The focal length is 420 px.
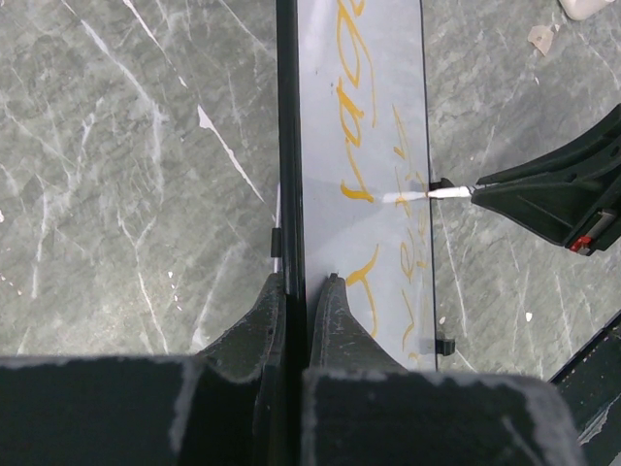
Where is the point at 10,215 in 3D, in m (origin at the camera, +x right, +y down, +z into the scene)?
(-0.233, -0.014, 0.333)

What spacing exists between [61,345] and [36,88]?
0.205 m

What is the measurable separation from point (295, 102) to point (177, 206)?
0.256 meters

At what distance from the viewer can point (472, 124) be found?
0.438 m

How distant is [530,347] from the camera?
1.446 ft

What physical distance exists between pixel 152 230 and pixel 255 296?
10.4 centimetres

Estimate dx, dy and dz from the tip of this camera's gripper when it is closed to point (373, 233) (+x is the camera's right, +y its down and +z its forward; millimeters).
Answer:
(28, -18, 35)

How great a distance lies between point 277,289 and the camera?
0.394 ft

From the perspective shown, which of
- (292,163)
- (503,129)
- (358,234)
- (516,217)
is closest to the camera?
(292,163)

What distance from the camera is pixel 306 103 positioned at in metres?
0.137

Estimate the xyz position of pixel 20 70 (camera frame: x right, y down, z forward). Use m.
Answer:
(-0.230, -0.129, 0.339)

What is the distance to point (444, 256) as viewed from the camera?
42.2 cm

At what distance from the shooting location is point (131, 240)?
1.156 ft

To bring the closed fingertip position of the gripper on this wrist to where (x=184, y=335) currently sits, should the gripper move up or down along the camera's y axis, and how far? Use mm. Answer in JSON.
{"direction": "down", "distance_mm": 68}

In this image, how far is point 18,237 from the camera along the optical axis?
1.093ft

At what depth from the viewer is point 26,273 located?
33.3 centimetres

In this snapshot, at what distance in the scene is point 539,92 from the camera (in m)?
0.461

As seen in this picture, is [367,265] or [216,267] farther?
[216,267]

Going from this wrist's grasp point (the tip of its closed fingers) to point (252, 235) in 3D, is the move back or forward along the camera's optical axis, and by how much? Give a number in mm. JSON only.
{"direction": "forward", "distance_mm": 227}

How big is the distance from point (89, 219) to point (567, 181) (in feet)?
1.206

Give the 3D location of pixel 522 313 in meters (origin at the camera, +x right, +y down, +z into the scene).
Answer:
(0.229, 0.087, 0.441)

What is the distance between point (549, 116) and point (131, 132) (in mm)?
438

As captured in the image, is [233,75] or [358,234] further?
[233,75]

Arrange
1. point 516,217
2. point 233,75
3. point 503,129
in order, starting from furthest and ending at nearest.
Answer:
point 503,129 > point 233,75 > point 516,217

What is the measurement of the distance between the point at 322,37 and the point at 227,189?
9.33 inches

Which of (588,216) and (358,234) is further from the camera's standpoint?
(588,216)

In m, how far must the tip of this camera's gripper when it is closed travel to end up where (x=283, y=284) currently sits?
0.029
